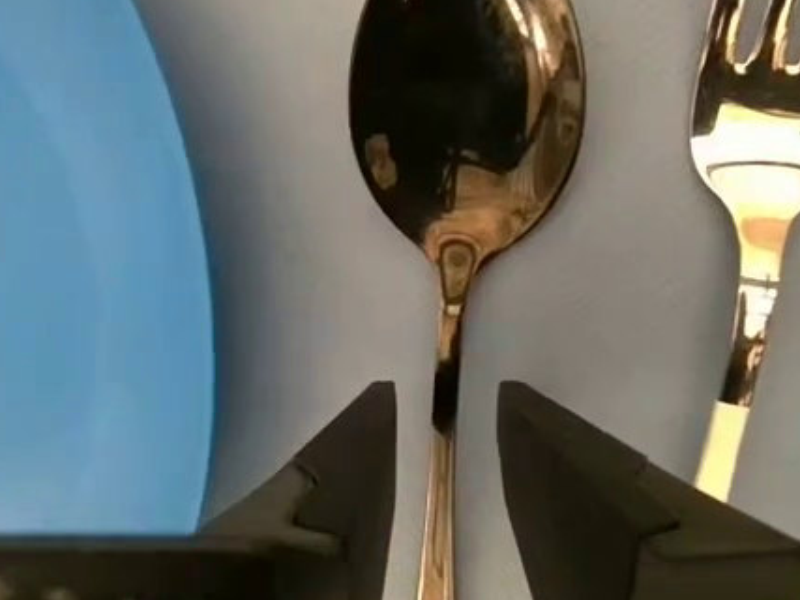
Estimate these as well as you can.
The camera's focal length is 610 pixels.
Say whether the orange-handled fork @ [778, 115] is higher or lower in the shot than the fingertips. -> higher
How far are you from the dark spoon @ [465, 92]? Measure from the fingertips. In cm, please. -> 5.4
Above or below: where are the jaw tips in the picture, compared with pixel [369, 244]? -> below
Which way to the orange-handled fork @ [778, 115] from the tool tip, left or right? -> right
